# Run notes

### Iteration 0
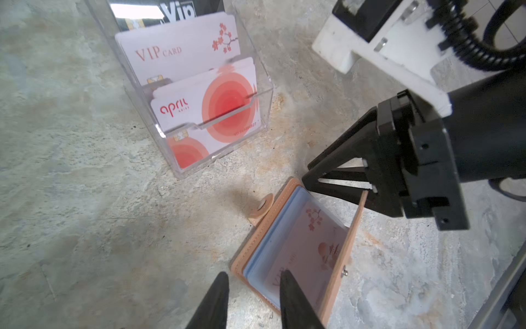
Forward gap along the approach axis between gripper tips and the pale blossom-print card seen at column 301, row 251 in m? 0.060
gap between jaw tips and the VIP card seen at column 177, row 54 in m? 0.146

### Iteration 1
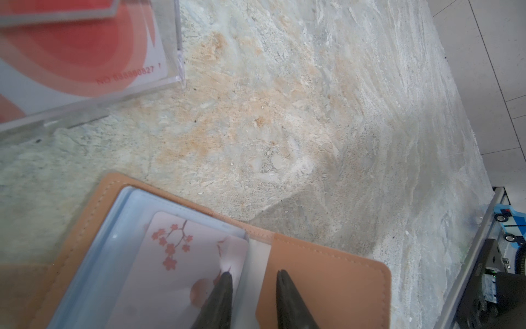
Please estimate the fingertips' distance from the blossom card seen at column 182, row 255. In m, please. 0.039

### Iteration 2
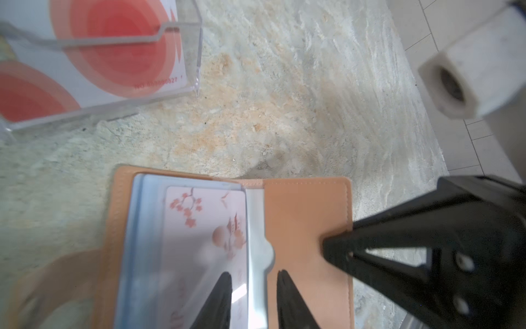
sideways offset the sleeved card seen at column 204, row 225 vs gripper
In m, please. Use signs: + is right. -0.032
